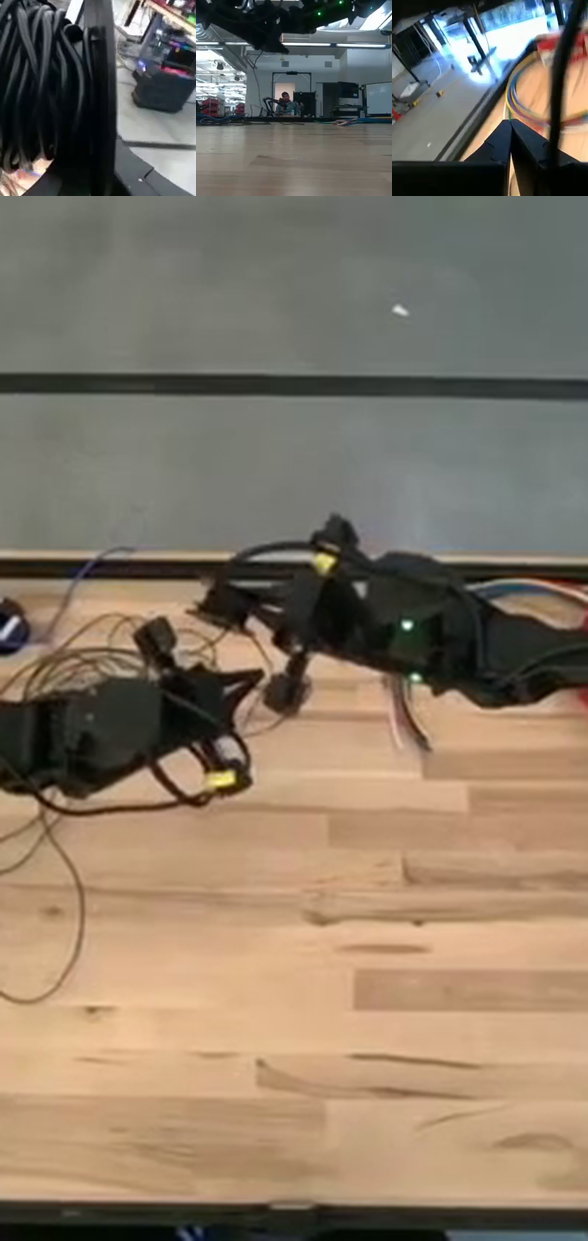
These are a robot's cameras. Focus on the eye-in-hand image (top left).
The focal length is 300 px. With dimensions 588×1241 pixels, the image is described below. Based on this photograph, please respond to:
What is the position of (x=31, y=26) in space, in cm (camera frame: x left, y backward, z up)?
(2.0, -8.9, 2.2)

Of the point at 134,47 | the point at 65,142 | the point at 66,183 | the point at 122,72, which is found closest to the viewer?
the point at 66,183

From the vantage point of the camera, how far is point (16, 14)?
88mm

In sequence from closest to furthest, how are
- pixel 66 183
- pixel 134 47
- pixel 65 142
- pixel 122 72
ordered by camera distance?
pixel 66 183 < pixel 65 142 < pixel 122 72 < pixel 134 47

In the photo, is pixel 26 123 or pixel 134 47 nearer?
pixel 26 123

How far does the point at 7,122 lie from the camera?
0.085 meters

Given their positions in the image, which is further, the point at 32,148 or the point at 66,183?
the point at 32,148

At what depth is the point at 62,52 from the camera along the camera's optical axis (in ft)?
0.294

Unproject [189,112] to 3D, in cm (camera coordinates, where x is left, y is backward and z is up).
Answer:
(-89.7, -309.3, -14.5)

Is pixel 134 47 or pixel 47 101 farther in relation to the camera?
pixel 134 47

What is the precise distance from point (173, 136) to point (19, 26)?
255.8 centimetres

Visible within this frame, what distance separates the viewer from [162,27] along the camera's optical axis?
3.558 m

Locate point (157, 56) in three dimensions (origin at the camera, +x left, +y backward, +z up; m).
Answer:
(-0.624, -3.304, 0.451)

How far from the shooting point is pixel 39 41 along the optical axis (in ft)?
0.289

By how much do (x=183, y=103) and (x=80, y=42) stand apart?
2931 mm

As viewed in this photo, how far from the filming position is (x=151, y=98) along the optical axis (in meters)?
2.771

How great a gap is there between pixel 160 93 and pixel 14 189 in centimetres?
242.8

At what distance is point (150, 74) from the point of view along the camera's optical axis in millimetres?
2684

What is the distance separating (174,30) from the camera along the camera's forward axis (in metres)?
3.412

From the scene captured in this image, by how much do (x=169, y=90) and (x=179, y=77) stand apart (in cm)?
14.5

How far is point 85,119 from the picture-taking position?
8.7cm

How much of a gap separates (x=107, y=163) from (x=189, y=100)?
11.225 feet

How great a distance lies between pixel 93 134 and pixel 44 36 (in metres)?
0.032
